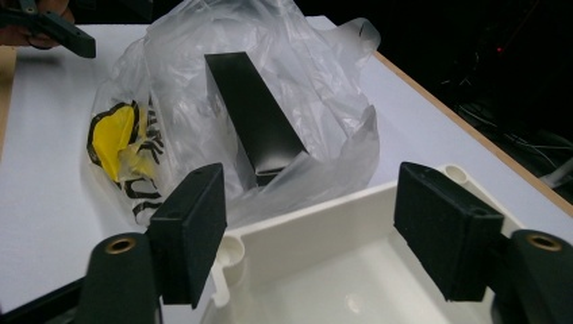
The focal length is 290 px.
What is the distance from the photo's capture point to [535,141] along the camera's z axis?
5.657 ft

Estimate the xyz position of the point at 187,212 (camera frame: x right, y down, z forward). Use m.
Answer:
(-0.023, 0.012, 0.067)

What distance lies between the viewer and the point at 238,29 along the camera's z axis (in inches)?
15.07

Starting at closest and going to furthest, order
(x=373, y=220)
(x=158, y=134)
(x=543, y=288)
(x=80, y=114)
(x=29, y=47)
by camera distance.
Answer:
(x=543, y=288) → (x=373, y=220) → (x=158, y=134) → (x=80, y=114) → (x=29, y=47)

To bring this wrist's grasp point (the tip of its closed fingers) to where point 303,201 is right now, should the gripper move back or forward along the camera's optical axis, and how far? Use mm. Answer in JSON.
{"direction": "forward", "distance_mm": 63}

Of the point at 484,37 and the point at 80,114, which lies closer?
the point at 80,114

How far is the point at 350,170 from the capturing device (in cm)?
18.5

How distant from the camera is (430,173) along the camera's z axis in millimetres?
88

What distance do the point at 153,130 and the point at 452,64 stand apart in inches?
69.74

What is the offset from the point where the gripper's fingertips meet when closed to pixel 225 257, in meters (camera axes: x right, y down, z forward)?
(-0.039, 0.041, 0.035)

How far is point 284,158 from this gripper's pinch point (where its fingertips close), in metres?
0.114

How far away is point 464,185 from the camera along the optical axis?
0.706 feet

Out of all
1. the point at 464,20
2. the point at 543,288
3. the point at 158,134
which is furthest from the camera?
the point at 464,20

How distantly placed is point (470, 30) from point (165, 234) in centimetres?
195.6

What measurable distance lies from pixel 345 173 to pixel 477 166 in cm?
26.8

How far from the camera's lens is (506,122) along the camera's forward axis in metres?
1.799

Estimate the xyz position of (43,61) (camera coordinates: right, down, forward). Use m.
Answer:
(-0.293, -0.122, 0.353)

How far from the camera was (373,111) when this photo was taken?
20.7 cm

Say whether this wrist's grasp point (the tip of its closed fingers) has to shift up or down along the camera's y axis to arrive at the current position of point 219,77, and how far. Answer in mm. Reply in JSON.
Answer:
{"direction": "up", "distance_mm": 92}

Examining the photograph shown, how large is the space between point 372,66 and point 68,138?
0.439 meters

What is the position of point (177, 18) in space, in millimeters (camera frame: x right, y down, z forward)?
(-119, -157, 320)

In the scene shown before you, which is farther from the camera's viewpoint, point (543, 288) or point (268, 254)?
point (268, 254)

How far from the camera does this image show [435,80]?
1.658 metres

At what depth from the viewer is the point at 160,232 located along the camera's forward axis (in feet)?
0.213

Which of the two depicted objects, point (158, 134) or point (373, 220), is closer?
point (373, 220)

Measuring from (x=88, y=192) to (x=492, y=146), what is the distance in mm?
492

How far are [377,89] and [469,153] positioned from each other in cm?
15.6
